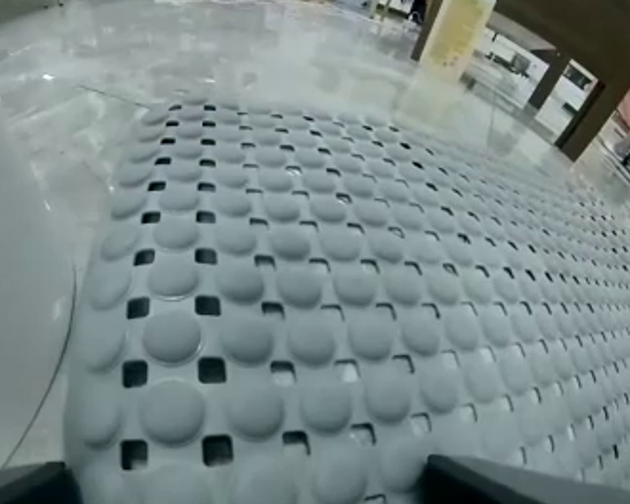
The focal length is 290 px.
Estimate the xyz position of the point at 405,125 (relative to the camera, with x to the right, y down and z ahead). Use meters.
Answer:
(0.101, -0.142, 0.322)

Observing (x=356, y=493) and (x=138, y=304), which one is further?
(x=138, y=304)

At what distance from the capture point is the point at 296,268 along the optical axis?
0.119 meters

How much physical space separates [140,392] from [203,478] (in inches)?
1.53

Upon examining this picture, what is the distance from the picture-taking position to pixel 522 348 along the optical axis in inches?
6.03

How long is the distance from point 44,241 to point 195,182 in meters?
0.092

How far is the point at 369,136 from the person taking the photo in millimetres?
267

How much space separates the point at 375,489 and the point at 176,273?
112 mm

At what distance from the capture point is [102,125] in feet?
0.662

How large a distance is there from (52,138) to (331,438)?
295 millimetres

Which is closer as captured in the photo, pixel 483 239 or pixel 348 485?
pixel 348 485

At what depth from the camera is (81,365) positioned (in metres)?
0.080

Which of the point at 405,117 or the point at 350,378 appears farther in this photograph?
the point at 405,117

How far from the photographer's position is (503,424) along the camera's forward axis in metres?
0.116

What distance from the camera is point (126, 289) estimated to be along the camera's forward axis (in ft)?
0.374

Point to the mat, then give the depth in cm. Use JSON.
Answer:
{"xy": [224, 476], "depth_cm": 7.9}

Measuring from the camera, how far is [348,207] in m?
0.148

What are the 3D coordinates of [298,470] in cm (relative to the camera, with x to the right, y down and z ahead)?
(-0.3, 8.4, 9.1)
